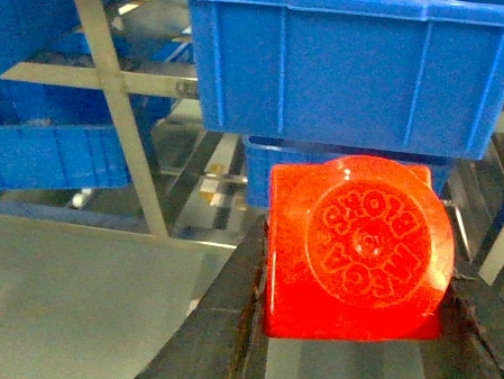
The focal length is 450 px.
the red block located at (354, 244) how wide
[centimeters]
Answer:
3.1 centimeters.
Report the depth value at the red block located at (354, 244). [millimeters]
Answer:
76 millimeters.
